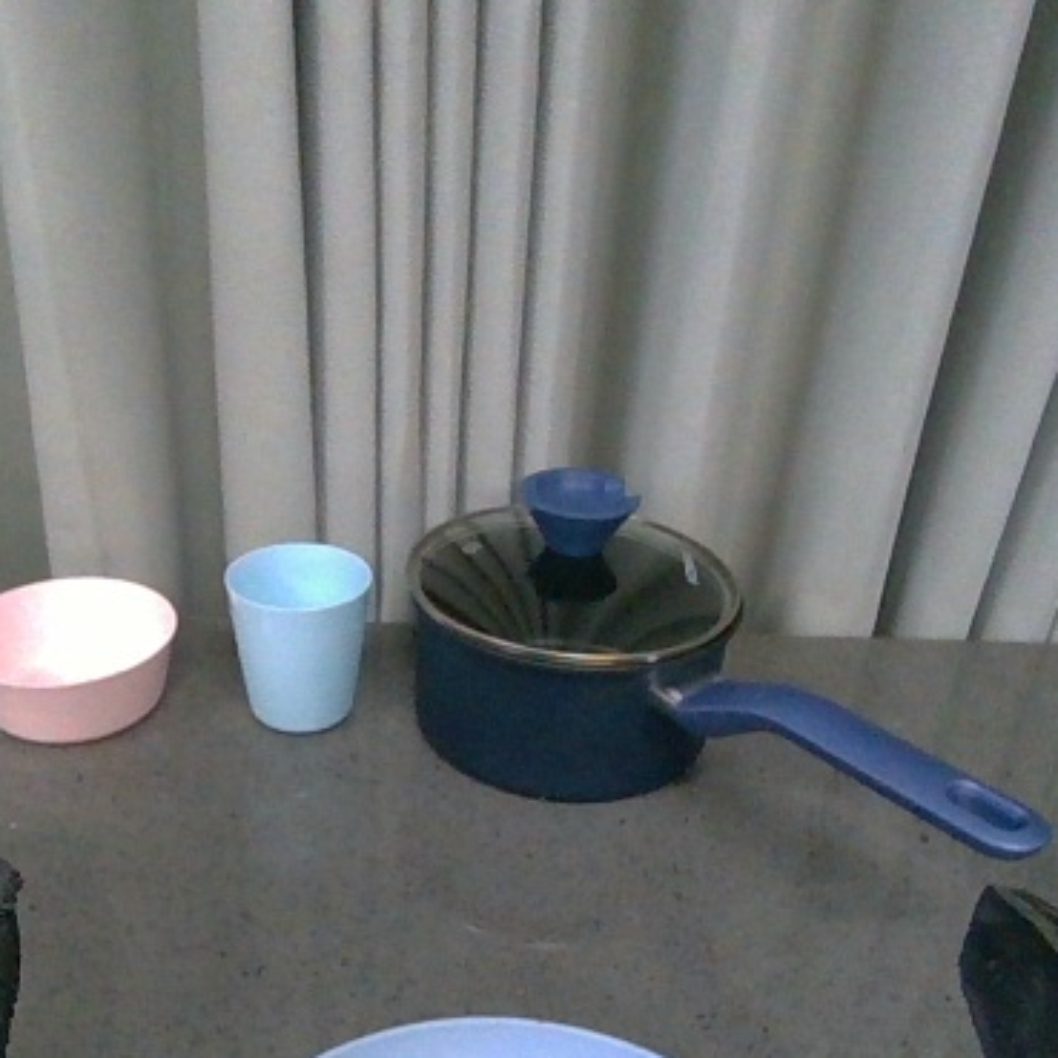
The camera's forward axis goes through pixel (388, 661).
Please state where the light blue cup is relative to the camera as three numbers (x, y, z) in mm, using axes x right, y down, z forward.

[-50, -4, 578]

